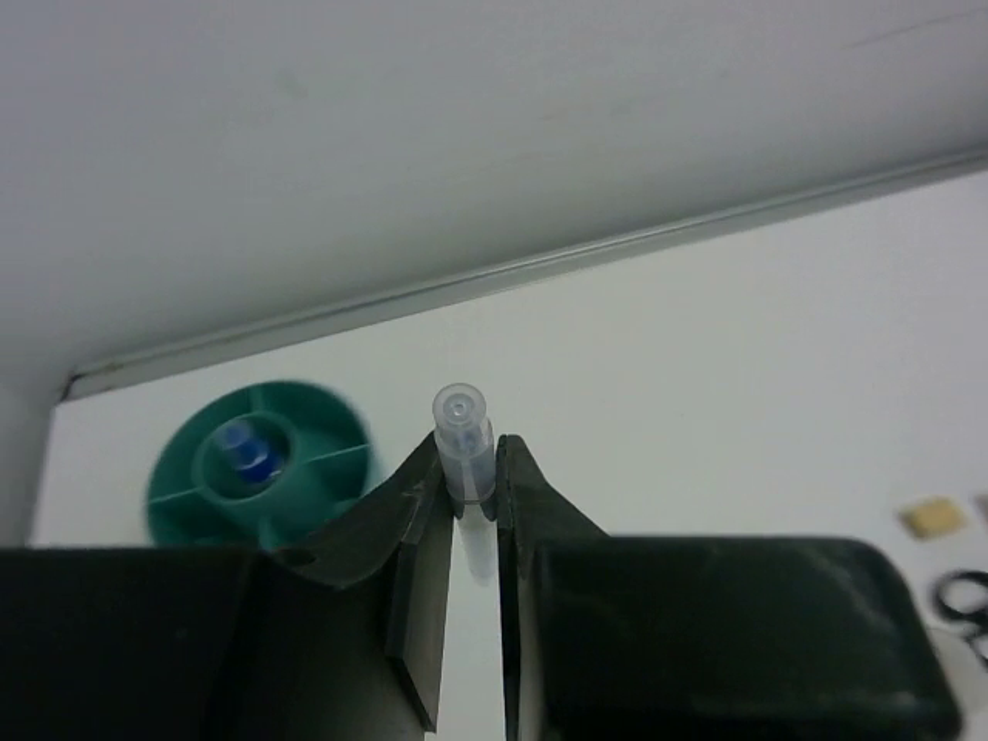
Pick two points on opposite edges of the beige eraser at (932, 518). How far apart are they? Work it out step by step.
Physical size: about 2.7 cm
Opposite edges: (926, 498), (937, 535)
Apparent size = sqrt((937 - 926)^2 + (535 - 498)^2) = 39 px
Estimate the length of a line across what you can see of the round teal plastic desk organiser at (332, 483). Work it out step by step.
Physical size: about 13.8 cm
Opposite edges: (157, 458), (370, 470)
Apparent size = sqrt((370 - 157)^2 + (470 - 458)^2) = 213 px
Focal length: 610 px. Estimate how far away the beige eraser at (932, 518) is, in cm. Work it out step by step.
Distance = focal length * physical size / apparent size = 610 * 2.7 / 39 = 42.2 cm
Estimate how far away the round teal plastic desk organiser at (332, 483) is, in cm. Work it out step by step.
Distance = focal length * physical size / apparent size = 610 * 13.8 / 213 = 39.5 cm
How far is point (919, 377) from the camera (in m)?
0.517
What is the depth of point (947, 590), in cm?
41.2
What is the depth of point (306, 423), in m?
0.442
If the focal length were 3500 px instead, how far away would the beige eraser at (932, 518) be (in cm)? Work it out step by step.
Distance = focal length * physical size / apparent size = 3500 * 2.7 / 39 = 242.3 cm
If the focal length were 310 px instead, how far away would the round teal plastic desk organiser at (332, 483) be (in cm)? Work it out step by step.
Distance = focal length * physical size / apparent size = 310 * 13.8 / 213 = 20.1 cm
